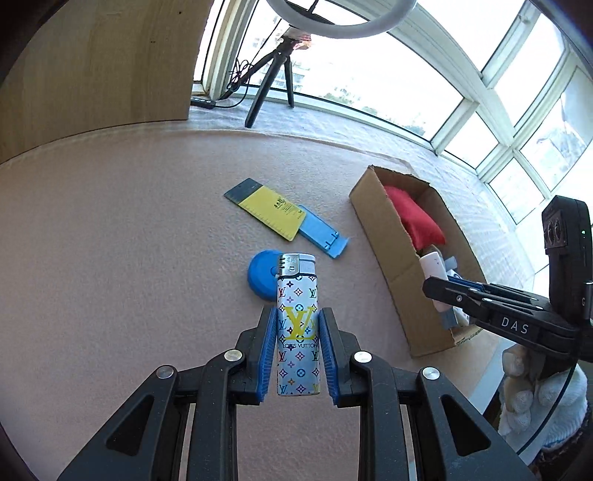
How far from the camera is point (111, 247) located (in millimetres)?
171

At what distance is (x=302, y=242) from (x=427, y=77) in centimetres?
77.7

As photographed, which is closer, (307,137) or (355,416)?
(355,416)

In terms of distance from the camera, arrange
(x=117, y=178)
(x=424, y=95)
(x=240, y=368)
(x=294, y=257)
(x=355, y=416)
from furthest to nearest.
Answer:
1. (x=424, y=95)
2. (x=117, y=178)
3. (x=355, y=416)
4. (x=294, y=257)
5. (x=240, y=368)

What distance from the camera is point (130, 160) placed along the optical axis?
232 mm

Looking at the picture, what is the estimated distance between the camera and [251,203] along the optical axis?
26.0 cm

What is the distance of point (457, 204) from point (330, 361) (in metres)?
0.707

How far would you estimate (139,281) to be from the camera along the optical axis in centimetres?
16.9

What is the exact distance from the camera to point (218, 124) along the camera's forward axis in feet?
1.112

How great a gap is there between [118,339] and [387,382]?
7.68 inches

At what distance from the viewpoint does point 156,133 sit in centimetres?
27.8

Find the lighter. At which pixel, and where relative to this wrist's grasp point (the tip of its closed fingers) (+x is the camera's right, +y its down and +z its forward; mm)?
(298, 326), offset (1, 4, -15)

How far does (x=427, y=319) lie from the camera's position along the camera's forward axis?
8.20 inches

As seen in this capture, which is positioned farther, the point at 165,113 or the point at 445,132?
the point at 445,132

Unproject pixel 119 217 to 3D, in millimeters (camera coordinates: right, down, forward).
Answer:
(-193, -38, 189)

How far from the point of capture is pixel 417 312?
223mm

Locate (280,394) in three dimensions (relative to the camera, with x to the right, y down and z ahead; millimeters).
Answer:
(-9, 73, 101)

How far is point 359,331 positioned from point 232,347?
0.129 metres
